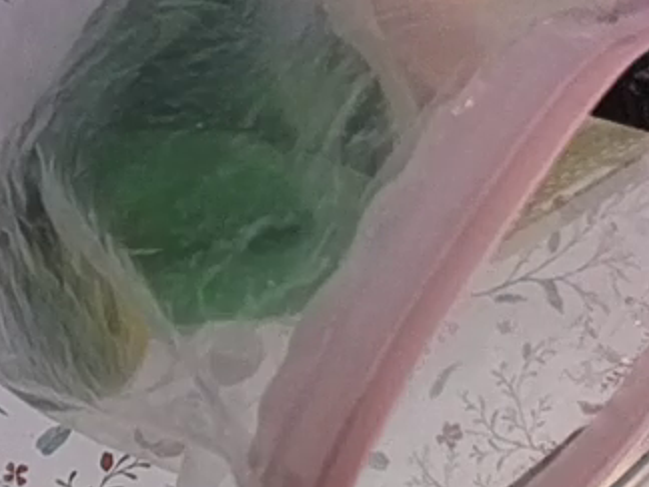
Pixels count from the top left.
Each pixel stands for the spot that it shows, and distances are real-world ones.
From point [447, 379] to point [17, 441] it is 27 cm.
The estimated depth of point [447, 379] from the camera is 44 cm.
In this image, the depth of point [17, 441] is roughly 35 cm.
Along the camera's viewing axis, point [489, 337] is 45 cm out.
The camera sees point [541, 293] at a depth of 46 cm.
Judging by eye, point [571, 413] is 47 cm from the camera.
